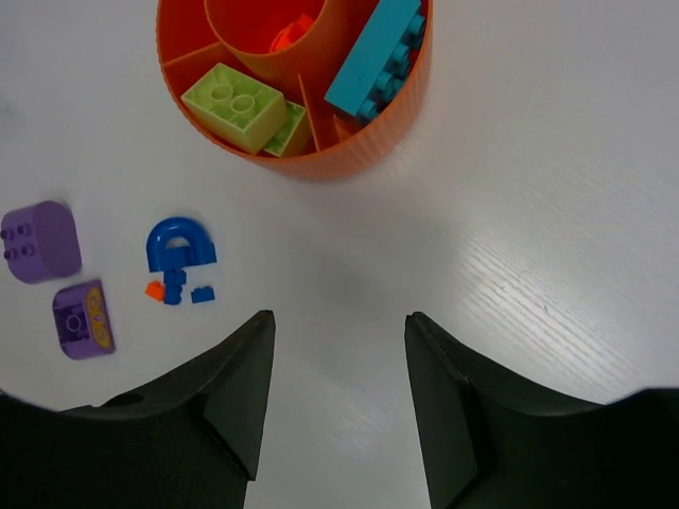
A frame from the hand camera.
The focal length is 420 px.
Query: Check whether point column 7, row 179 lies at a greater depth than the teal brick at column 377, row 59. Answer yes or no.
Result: Yes.
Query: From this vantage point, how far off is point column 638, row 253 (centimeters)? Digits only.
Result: 26.3
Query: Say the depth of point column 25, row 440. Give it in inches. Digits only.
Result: 1.5
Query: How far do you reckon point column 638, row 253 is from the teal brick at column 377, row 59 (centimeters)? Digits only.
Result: 20.4
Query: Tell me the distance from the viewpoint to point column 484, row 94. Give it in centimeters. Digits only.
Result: 28.0
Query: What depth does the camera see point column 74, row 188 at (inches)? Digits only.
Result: 13.8
